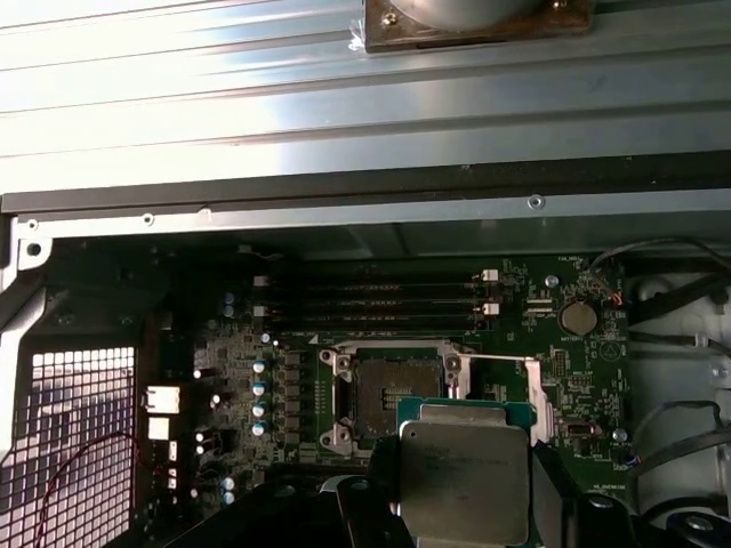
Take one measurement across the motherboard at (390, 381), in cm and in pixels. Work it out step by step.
True size ≈ 27.9 cm
Edge pixels: (195, 391), (628, 371)
Size in the image = √((628 − 195)² + (391 − 371)²) = 433 px
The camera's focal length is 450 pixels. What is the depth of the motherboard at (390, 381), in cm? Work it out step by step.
Depth = focal length × true size ÷ size in the image = 450 × 27.9 ÷ 433 = 29.0 cm
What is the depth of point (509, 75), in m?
0.317
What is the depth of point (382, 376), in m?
0.293
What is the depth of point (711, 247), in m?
0.257
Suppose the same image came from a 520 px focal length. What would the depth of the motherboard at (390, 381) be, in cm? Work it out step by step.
Depth = focal length × true size ÷ size in the image = 520 × 27.9 ÷ 433 = 33.5 cm
